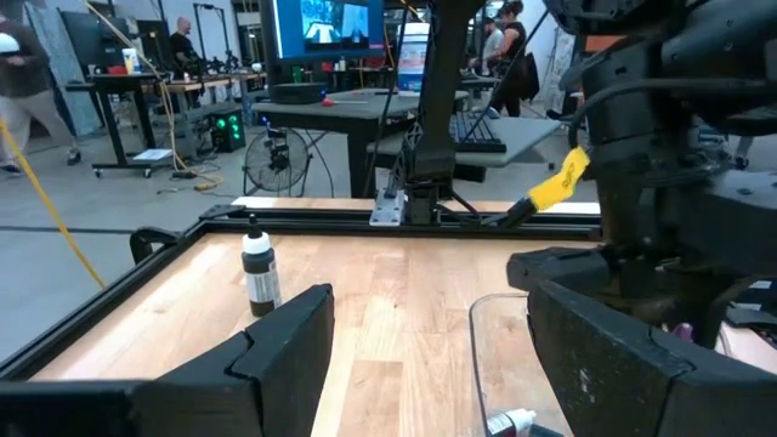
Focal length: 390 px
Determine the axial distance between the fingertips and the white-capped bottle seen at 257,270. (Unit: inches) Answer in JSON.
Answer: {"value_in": 11.2}
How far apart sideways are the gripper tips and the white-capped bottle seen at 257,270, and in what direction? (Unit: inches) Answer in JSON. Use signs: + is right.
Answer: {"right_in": -6.1}
